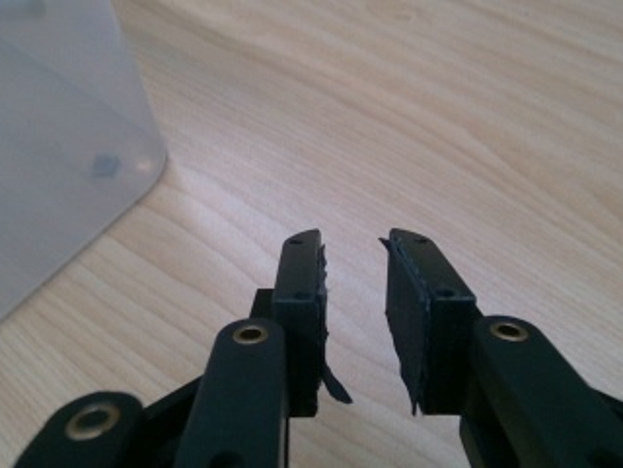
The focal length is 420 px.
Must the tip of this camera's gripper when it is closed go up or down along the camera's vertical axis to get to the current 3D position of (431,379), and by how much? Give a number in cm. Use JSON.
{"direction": "down", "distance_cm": 1.8}

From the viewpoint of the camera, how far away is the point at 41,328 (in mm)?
151

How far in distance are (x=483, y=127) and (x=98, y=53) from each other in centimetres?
16.7

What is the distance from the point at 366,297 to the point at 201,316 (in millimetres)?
61

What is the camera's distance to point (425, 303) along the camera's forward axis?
0.242 ft

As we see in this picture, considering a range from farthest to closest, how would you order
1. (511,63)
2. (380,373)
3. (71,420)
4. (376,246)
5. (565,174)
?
(511,63) > (565,174) > (376,246) > (380,373) > (71,420)

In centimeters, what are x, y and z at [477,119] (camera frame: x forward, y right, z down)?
(20.7, 8.3, -5.6)

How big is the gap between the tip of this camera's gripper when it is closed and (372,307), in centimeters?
5.0

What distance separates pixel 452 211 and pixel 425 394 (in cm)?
11.7

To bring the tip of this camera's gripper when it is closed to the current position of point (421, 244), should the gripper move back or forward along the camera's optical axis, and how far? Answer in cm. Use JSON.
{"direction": "back", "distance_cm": 1.9}

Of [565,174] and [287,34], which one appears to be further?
[287,34]

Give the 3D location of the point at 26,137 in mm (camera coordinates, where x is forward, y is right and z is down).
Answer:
(125, -84, -28)

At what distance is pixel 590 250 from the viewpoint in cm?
17.1

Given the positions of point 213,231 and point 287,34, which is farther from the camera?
point 287,34

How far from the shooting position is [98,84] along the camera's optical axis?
0.448 ft

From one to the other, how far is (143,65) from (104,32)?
103mm

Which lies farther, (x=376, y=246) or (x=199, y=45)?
(x=199, y=45)

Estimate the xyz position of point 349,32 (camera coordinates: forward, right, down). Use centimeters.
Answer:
(24.2, 2.2, -11.6)

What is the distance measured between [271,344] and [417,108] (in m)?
0.175

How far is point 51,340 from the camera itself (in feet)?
0.487

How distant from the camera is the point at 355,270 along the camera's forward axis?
0.165 meters

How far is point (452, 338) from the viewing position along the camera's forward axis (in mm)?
74

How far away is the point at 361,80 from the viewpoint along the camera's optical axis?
0.221 m

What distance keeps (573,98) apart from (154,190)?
21.2cm

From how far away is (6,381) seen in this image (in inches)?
5.57

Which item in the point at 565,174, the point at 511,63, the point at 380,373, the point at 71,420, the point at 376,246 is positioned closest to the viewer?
the point at 71,420

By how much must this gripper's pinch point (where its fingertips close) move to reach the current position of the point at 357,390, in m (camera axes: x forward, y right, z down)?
(0.029, 0.004, 0.044)
